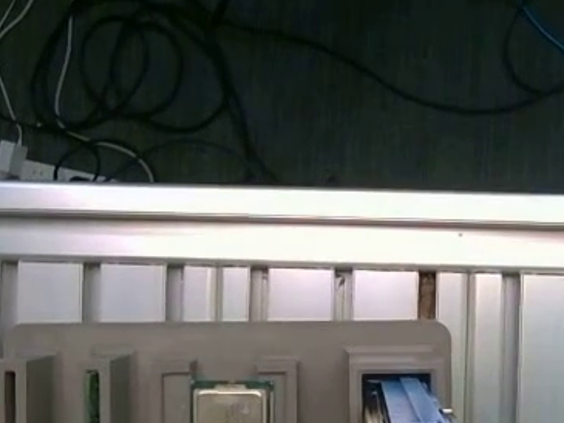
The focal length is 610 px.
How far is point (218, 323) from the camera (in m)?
0.282
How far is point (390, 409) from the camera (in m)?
0.192
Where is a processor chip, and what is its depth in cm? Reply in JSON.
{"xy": [231, 411], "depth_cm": 26.8}
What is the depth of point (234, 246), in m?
0.289
